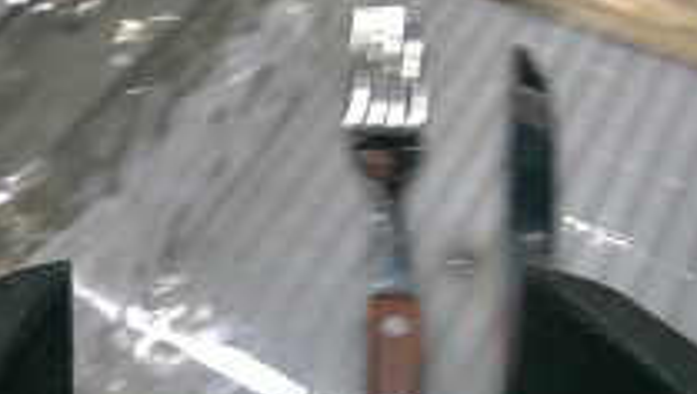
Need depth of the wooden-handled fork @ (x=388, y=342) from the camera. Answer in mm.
Around 200mm.
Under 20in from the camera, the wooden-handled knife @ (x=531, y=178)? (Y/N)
Y.
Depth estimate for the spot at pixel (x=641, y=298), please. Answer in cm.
Estimated at 21.9cm.
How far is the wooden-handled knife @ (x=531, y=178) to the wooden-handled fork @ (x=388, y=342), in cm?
About 7.6cm, straight-line.
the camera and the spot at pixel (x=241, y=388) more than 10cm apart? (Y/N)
Y.
